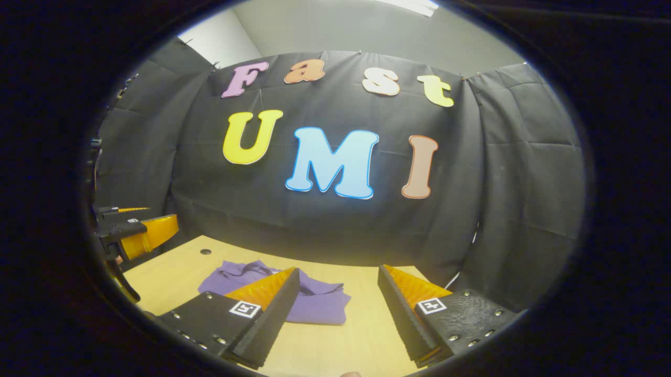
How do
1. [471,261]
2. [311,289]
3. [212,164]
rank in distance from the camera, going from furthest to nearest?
[212,164], [471,261], [311,289]

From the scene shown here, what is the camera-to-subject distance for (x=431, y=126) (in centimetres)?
62.9

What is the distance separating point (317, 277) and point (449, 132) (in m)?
0.927

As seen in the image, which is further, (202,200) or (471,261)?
(202,200)

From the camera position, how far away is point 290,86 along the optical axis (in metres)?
0.643

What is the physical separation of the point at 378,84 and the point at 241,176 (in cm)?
80.4

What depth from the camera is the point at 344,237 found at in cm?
68.2

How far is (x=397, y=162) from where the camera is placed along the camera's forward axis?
64.3 centimetres

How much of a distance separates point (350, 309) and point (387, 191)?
509mm

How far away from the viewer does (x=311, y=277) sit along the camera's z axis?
55.1 cm

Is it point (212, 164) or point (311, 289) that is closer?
point (311, 289)

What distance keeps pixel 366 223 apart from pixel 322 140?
0.423m

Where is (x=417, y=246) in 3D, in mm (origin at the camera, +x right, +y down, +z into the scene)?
(378, 281, 688)

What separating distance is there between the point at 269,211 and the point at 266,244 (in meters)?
0.180

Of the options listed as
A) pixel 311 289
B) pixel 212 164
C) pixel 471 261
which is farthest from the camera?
pixel 212 164

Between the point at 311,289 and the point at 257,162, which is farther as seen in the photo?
the point at 257,162

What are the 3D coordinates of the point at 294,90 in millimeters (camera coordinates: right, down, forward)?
(-195, -554, 644)

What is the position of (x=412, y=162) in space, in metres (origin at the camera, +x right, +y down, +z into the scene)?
(0.317, -0.145, 0.641)

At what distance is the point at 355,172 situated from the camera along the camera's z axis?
63.8 cm

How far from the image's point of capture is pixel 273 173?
0.667 meters

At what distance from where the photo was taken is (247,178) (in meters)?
0.671

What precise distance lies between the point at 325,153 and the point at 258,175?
306 millimetres

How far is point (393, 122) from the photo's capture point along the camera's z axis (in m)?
0.635
